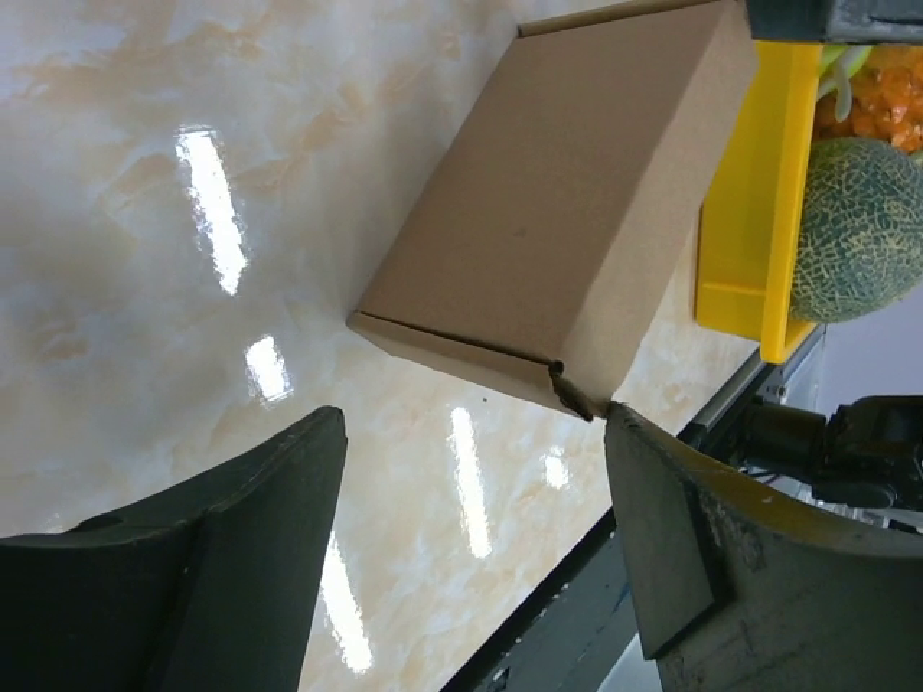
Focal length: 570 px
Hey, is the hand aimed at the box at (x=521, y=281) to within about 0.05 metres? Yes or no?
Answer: yes
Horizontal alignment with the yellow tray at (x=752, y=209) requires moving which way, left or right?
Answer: The answer is right.
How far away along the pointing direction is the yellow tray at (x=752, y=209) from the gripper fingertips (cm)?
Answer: About 20.5 centimetres, forward only.
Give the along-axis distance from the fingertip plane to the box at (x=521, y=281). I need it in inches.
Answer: 1.1 inches or so.
